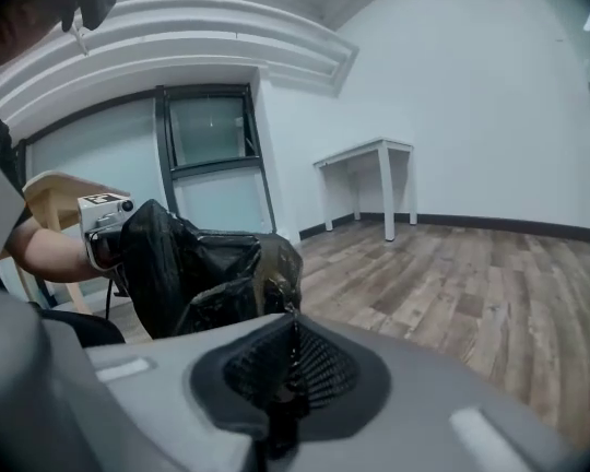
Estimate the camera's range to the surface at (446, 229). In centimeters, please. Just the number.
110.0

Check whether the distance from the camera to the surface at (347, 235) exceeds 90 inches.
no

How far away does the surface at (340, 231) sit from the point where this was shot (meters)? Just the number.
1.731

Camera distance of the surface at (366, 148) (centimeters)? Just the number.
108.9

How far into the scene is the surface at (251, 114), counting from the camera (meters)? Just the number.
1.501

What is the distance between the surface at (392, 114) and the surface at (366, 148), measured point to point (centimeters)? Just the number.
71.0

